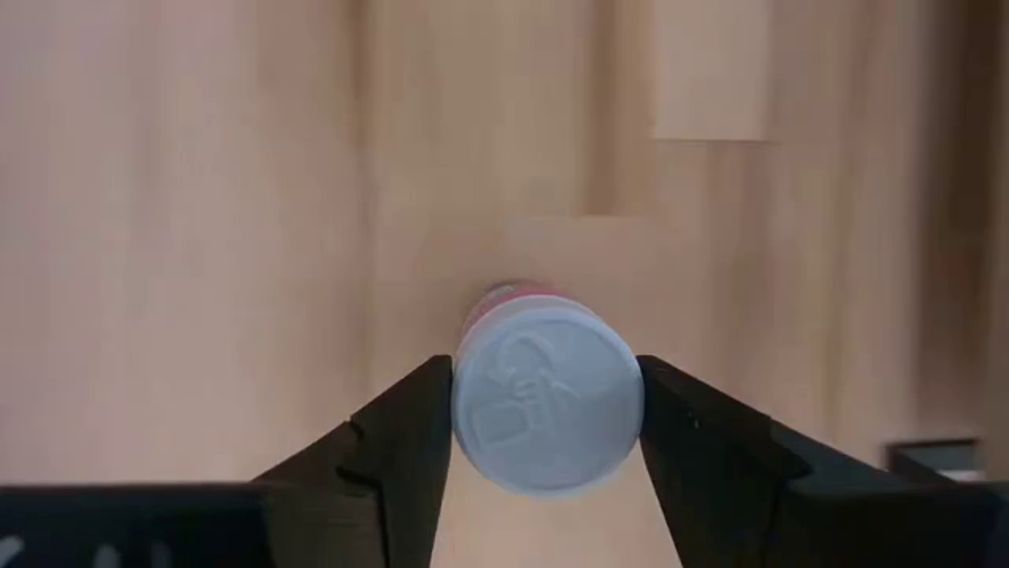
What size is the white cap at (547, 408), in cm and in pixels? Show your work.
Actual size ≈ 3.6 cm
Endpoints: (547, 297), (547, 496)
Apparent size = 496 − 297 = 199 px
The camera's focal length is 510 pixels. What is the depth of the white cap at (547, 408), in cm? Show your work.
Depth = focal length × actual size ÷ apparent size = 510 × 3.6 ÷ 199 = 9.2 cm
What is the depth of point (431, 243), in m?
0.166
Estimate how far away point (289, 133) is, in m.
0.159
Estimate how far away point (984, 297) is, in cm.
18.4
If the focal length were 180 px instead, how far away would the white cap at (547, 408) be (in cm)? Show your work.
Depth = focal length × actual size ÷ apparent size = 180 × 3.6 ÷ 199 = 3.3 cm
